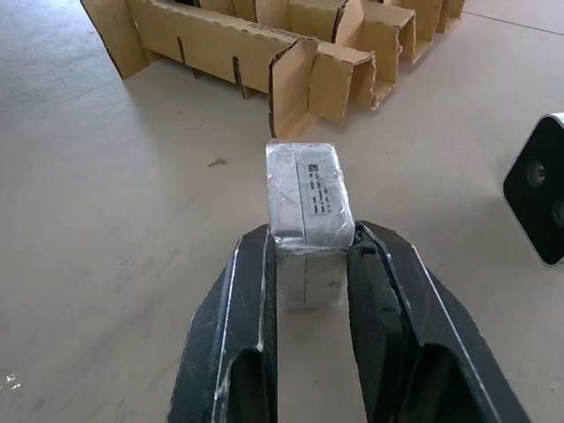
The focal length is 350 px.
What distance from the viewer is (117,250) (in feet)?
0.464

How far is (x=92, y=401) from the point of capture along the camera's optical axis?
0.106m

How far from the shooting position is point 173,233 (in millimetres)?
144

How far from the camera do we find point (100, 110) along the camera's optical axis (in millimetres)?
210

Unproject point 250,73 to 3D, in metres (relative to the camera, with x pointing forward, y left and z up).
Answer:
(0.181, 0.014, 0.071)

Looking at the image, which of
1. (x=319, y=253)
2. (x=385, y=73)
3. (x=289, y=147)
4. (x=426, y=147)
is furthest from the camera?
(x=385, y=73)

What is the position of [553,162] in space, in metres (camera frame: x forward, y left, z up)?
(0.116, -0.094, 0.016)

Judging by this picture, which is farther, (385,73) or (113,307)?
(385,73)

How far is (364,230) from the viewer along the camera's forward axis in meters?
0.093

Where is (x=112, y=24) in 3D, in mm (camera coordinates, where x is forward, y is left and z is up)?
(212, 101, 115)

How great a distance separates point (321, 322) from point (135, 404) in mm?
62

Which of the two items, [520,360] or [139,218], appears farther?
[139,218]

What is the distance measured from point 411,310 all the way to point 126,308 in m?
0.102

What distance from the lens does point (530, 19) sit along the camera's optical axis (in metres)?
0.229

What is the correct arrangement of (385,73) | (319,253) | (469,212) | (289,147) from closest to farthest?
(319,253) < (289,147) < (469,212) < (385,73)

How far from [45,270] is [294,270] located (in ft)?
0.349

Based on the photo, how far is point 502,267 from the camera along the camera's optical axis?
120mm

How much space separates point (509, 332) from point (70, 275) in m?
0.157

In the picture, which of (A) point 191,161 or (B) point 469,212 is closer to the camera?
(B) point 469,212

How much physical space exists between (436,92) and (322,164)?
0.115 m

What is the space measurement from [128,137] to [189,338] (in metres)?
0.158

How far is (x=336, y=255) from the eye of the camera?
91 mm

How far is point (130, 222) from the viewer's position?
0.150m
